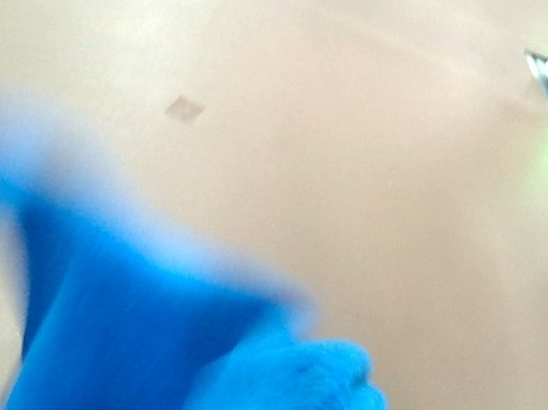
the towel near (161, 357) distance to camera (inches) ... 6.8
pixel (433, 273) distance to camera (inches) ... 18.1
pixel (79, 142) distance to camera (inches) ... 16.7
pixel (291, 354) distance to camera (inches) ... 5.2
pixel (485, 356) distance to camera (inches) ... 16.5
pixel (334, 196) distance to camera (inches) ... 19.0
